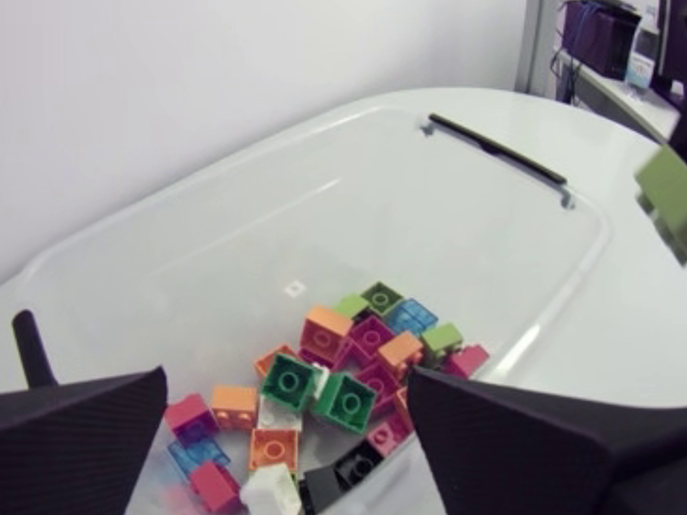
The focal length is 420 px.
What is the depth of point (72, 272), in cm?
20.5
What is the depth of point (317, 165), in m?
0.274
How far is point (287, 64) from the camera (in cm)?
60.8
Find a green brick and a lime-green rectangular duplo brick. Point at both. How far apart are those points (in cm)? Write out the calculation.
Green brick: at (289, 384), depth ≈ 28.8 cm
Lime-green rectangular duplo brick: at (442, 338), depth ≈ 31.0 cm
Gap across the image ≈ 12.2 cm
Depth gap = 31.0 − 28.8 = 2.2 cm
Straight-line distance = √(gap across the image² + depth gap²) = √(12.2² + 2.2²) = 12.4 cm
